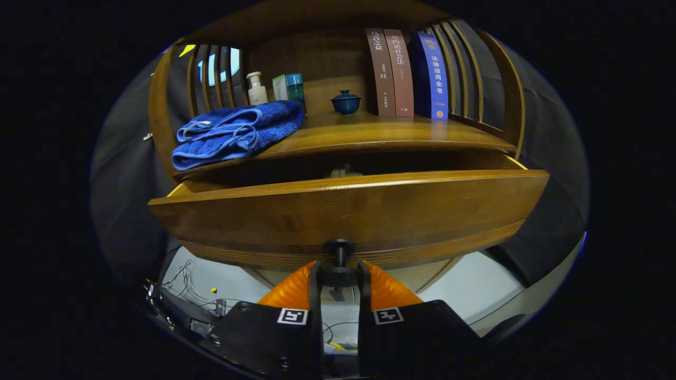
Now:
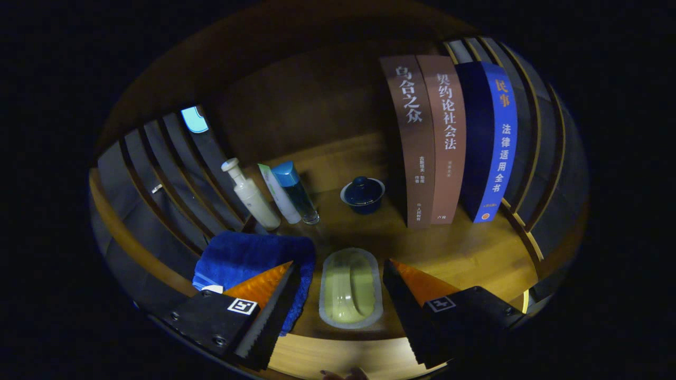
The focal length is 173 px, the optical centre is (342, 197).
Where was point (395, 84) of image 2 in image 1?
[370, 37]
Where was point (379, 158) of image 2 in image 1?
[359, 90]
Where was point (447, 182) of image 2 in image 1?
[402, 82]
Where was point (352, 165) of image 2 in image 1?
hidden
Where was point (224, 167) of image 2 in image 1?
[250, 74]
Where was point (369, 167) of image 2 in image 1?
hidden
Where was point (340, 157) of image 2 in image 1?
[330, 89]
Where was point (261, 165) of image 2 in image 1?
[274, 79]
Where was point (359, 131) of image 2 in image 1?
[347, 74]
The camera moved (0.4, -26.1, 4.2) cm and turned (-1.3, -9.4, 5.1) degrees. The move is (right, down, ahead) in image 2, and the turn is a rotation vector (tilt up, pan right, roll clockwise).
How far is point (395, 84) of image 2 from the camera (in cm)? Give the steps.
Same point in image 1: (370, 37)
Lens distortion: too large to triangulate
Depth by eye: about 12.3 cm
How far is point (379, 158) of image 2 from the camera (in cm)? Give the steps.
Same point in image 1: (359, 90)
Lens distortion: too large to triangulate
Depth by eye: about 34.4 cm
